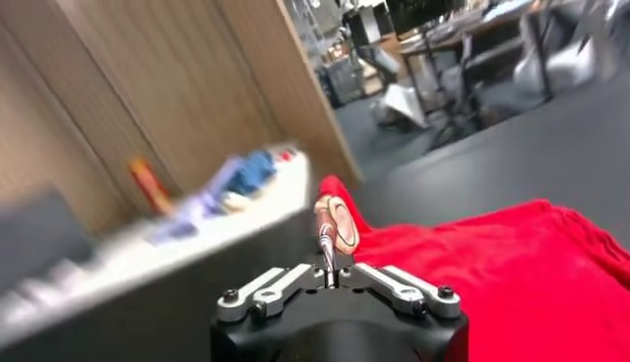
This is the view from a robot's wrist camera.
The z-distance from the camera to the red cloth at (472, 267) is 0.3 m.
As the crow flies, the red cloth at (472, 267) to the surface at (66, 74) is 1.6 m.
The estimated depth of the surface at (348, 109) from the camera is 5.6 m.
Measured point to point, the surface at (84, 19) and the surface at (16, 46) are 0.5 m apart.
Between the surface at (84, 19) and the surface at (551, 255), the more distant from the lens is the surface at (84, 19).
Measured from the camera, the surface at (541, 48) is 2.0 m away.
